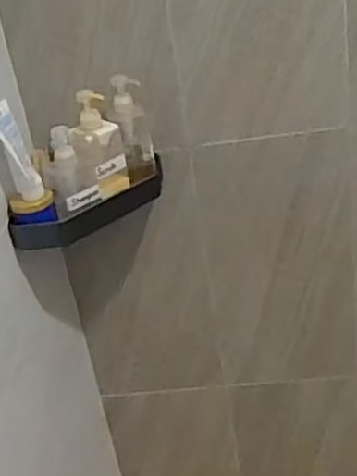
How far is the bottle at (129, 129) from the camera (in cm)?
110.6
